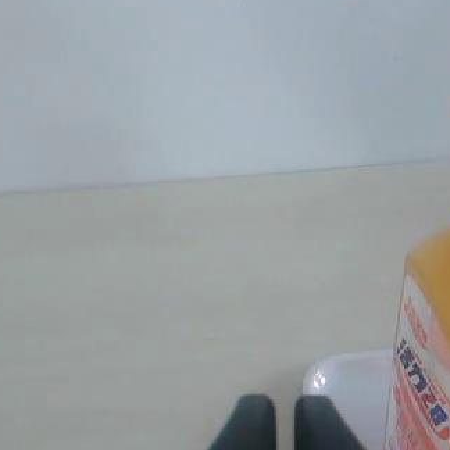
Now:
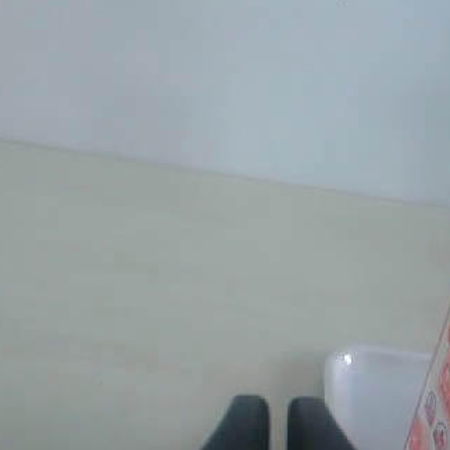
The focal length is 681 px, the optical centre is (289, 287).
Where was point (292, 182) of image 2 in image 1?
[242, 171]
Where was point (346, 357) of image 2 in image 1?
[320, 377]
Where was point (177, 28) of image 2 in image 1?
[91, 57]
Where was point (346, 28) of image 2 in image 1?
[259, 19]
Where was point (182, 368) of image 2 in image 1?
[175, 420]
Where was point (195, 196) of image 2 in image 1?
[151, 214]
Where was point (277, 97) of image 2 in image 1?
[207, 99]
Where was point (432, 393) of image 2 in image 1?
[392, 437]
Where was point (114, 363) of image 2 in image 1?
[113, 431]
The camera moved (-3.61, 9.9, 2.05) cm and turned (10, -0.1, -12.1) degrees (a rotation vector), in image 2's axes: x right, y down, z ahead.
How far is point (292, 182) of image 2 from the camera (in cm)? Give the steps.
Match in image 1: (242, 171)
Lens distortion: small
With the camera's turn undone = (242, 171) rotated by (-10, 0.1, 12.1) degrees = (256, 283)
Parallax in y = 283 − 182 = 101 px
Pixels from centre = 283 − 287 = -4 px
Depth = (focal length × move down − pixels from centre × move ahead) ÷ parallax = (681 × 9.9 − (-4) × 2.05) ÷ 101 = (6741.9 − (-8.2)) ÷ 101 = 6750.1 ÷ 101 = 66.8 cm
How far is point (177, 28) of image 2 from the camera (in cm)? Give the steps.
Match in image 1: (91, 57)
Lens distortion: small
With the camera's turn undone = (91, 57) rotated by (-10, 0.1, 12.1) degrees = (139, 149)
Parallax in y = 149 − 28 = 121 px
Pixels from centre = 149 − 287 = -138 px
Depth = (focal length × move down − pixels from centre × move ahead) ÷ parallax = (681 × 9.9 − (-138) × 2.05) ÷ 121 = (6741.9 − (-282.9)) ÷ 121 = 7024.8 ÷ 121 = 58.1 cm
